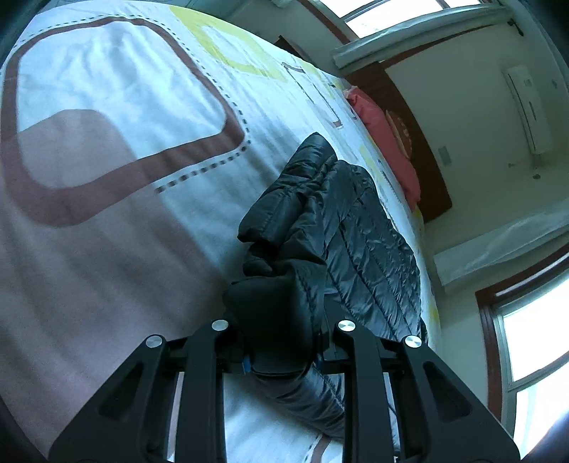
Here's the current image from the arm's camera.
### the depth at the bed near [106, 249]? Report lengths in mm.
It's about 81mm away.

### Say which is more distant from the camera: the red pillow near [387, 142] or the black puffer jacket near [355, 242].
The red pillow is the farther one.

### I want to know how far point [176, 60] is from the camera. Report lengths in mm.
That's 152mm.

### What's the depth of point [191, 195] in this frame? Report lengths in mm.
About 133mm from the camera.

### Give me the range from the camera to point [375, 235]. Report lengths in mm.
Estimated at 209mm.

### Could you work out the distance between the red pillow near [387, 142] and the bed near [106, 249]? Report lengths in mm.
1476mm

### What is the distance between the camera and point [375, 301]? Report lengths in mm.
Point [375, 301] sits about 169mm away.

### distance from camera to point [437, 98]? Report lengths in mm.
It's roughly 1216mm from the lens.

